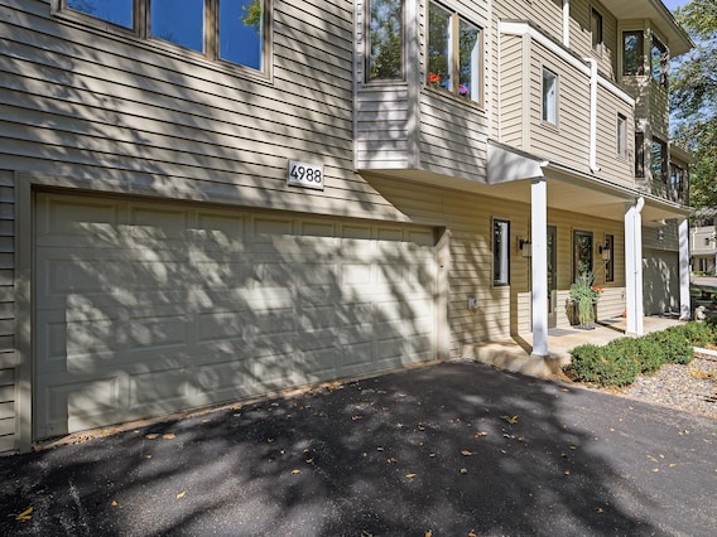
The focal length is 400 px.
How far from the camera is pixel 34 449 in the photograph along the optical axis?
3527mm

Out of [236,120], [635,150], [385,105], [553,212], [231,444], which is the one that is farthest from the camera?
[635,150]

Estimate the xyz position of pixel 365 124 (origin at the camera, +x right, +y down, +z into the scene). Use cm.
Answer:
(10, -200, 558)

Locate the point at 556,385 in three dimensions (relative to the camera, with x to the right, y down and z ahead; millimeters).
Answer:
(2742, 1617, 5475)

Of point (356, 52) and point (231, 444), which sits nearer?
point (231, 444)

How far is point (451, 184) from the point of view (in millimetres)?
6528

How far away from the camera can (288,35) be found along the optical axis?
4944 millimetres

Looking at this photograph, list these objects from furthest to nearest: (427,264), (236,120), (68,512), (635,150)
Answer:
(635,150)
(427,264)
(236,120)
(68,512)

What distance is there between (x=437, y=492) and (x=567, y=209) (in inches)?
333

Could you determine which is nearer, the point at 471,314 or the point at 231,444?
the point at 231,444

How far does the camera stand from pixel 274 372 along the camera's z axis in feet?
16.5

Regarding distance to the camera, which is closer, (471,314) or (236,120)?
(236,120)

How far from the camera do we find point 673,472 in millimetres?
3172

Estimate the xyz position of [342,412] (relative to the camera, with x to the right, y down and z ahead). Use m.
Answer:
(-0.17, 1.59, 4.43)

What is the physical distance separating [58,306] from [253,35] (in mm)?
3551

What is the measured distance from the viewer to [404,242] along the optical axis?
21.0 ft

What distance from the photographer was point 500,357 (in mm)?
6437

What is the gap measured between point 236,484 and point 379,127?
4.53 metres

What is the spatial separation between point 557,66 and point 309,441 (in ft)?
27.0

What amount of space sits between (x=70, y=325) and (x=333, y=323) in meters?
2.92

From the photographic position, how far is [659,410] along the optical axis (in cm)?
461

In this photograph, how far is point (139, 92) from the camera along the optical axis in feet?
13.1

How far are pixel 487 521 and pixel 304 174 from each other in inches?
160
